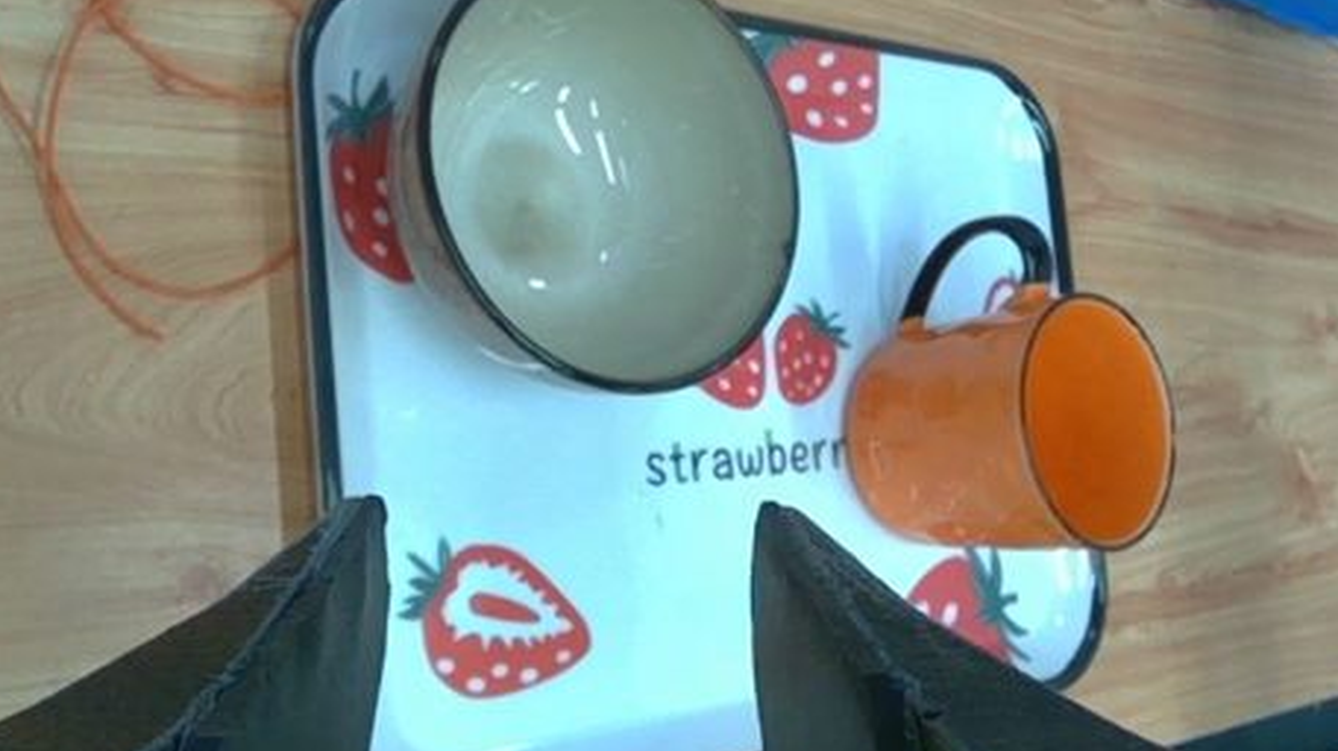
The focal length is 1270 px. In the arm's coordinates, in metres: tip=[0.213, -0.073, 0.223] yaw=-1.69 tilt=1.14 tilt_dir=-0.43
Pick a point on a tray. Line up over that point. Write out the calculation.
Tray: pixel (570, 497)
Going straight down, the gripper lands at: (107, 556)
Error right in the image ≈ 0.144 m
Error up in the image ≈ 0.023 m
Image right, in the arm's axes = (cos(yaw), sin(yaw)) = (cos(-1.69), sin(-1.69)) = (-0.119, -0.993)
Image up, in the arm's axes = (-sin(yaw), cos(yaw)) = (0.993, -0.119)
Move = error right * image right + error up * image up = 0.144 * (-0.119, -0.993) + 0.023 * (0.993, -0.119) = (0.006, -0.146) m
Goal = tip + move = (0.213, -0.073) + (0.006, -0.146) = (0.219, -0.219) m
Length of the move = sqrt(0.006^2 + (-0.146)^2) = 0.146 m
Lined up before moving (within 0.02 m)? 0.146 >= 0.02, so no
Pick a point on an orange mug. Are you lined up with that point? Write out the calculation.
Orange mug: pixel (1013, 406)
Going straight down, the gripper lands at: (107, 556)
Error right in the image ≈ 0.263 m
Error up in the image ≈ 0.055 m
Image right, in the arm's axes = (cos(yaw), sin(yaw)) = (cos(-1.69), sin(-1.69)) = (-0.119, -0.993)
Image up, in the arm's axes = (-sin(yaw), cos(yaw)) = (0.993, -0.119)
Move = error right * image right + error up * image up = 0.263 * (-0.119, -0.993) + 0.055 * (0.993, -0.119) = (0.023, -0.268) m
Goal = tip + move = (0.213, -0.073) + (0.023, -0.268) = (0.236, -0.341) m
Length of the move = sqrt(0.023^2 + (-0.268)^2) = 0.269 m
Lined up (within 0.02 m)? 0.269 >= 0.02, so no
